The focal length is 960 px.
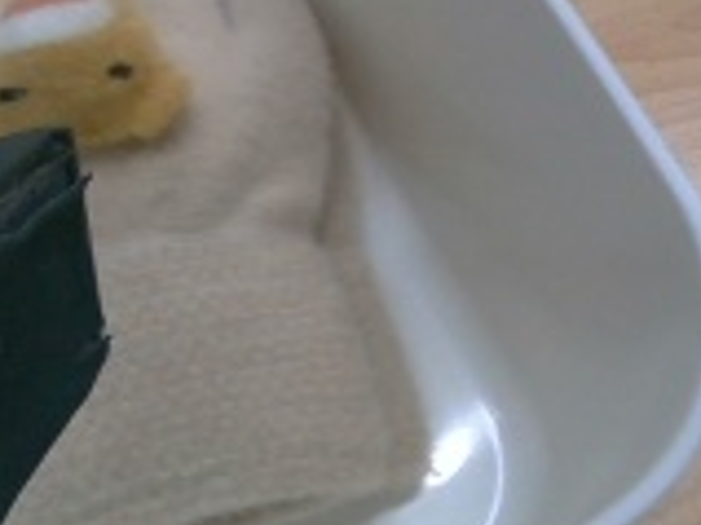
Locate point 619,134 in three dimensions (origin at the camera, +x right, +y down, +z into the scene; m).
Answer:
(0.040, -0.019, 0.139)

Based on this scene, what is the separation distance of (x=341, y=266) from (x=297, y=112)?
0.109 feet

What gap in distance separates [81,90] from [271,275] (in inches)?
1.86

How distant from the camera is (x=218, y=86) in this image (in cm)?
19.2

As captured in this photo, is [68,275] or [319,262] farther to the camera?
[319,262]

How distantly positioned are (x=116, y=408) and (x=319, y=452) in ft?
0.114

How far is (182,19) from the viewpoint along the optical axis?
0.205 meters

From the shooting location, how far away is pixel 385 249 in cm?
22.2

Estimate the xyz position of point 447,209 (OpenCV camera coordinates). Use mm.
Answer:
(22, -12, 211)

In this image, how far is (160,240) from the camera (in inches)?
7.00

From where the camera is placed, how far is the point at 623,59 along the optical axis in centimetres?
25.6

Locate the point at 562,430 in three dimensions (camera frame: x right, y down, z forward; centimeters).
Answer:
(4.3, 3.4, 19.3)

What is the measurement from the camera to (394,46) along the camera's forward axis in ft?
0.666

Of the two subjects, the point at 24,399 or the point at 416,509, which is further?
the point at 416,509

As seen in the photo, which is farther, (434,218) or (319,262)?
(434,218)

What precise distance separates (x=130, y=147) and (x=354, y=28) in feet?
0.209

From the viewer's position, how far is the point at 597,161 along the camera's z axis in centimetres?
14.8

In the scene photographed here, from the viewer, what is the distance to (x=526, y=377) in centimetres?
20.2

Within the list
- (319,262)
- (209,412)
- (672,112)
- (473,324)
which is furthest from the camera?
(672,112)

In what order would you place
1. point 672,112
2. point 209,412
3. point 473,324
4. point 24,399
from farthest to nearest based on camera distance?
1. point 672,112
2. point 473,324
3. point 209,412
4. point 24,399

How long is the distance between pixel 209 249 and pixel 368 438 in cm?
4.5

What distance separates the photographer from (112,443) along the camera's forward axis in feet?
0.541
